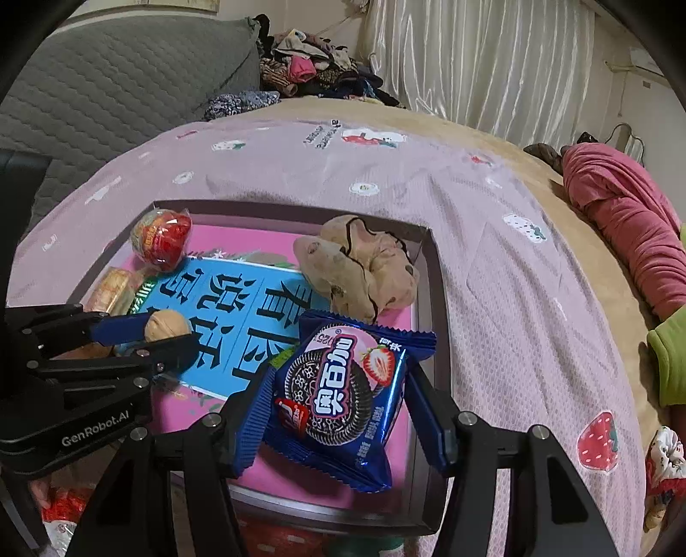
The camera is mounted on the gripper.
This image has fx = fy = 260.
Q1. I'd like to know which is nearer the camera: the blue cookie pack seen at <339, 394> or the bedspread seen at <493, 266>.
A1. The blue cookie pack.

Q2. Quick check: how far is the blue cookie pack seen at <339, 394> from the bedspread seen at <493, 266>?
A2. Around 22.4 cm.

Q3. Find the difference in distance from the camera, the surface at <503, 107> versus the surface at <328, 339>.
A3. Around 142.2 cm.

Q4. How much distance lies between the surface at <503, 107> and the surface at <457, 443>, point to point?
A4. Around 270.4 cm.

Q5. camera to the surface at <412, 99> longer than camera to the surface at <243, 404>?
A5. Yep.

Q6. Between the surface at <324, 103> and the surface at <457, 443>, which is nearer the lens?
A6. The surface at <457, 443>.

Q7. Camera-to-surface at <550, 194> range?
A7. Around 49.0 cm.

